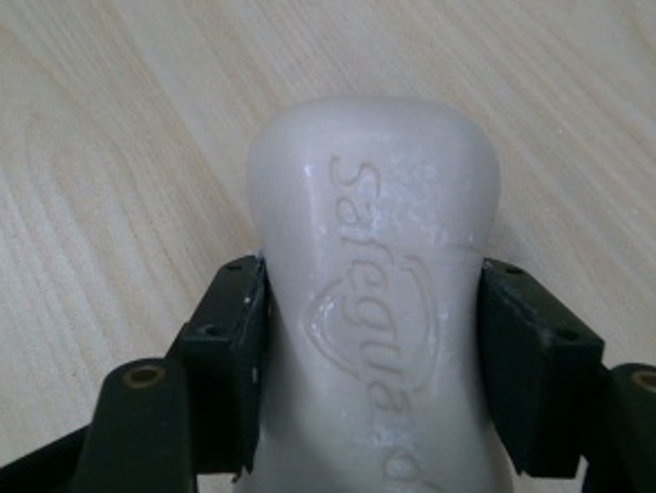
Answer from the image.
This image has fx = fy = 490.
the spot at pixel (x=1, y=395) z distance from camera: 12 centimetres
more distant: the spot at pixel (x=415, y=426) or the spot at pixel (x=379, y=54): the spot at pixel (x=379, y=54)
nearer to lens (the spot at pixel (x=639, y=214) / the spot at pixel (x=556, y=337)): the spot at pixel (x=556, y=337)
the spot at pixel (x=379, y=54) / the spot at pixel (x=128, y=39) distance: 8 centimetres
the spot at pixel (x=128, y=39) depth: 15 centimetres
